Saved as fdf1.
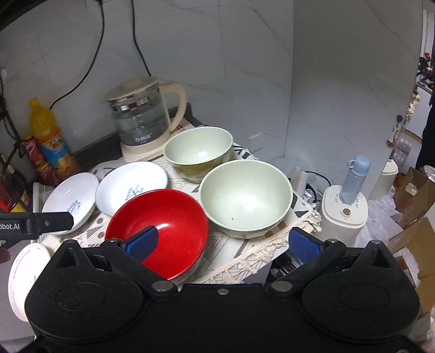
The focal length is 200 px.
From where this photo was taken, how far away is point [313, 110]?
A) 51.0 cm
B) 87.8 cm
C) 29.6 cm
B)
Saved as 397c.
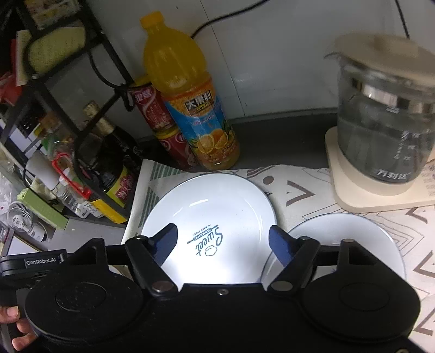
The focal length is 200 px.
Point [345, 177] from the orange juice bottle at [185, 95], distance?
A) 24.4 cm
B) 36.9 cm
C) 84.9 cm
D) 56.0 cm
A)
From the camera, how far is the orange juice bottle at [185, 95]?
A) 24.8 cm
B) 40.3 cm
A)
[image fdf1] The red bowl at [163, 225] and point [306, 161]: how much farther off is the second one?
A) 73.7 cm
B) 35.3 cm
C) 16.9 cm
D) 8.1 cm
A)
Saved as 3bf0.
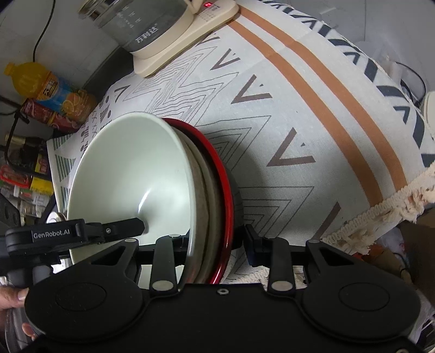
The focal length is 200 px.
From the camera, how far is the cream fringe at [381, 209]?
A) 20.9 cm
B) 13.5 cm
B)
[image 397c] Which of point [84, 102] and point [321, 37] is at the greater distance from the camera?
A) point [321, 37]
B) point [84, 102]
B)
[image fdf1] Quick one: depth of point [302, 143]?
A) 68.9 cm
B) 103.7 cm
B)
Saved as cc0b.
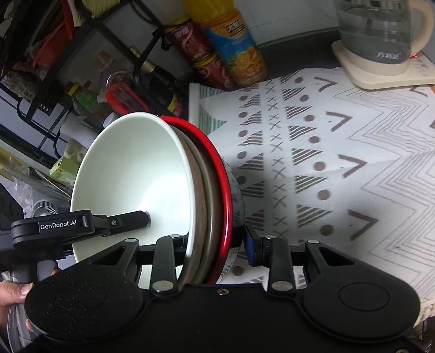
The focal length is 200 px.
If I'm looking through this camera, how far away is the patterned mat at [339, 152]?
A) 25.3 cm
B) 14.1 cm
A)
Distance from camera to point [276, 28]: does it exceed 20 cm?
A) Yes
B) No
A)
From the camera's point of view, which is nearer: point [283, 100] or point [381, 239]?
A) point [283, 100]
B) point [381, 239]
B)
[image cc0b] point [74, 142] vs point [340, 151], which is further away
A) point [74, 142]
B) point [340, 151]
A)
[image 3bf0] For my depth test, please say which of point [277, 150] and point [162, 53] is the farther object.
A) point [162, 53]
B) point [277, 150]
A)
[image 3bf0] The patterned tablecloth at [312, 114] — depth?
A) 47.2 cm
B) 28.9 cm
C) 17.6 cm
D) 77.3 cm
C)
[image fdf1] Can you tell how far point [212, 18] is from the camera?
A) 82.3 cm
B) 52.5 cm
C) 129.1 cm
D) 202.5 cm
B)
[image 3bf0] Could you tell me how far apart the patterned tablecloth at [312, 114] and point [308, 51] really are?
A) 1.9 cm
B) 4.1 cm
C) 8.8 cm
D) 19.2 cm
C)
